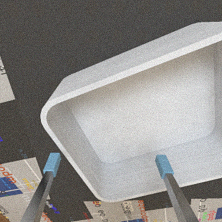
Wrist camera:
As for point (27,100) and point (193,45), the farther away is point (27,100).
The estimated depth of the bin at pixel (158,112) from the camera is 8 in.
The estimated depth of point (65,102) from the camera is 7 in.
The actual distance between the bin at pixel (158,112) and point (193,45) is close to 4 in.
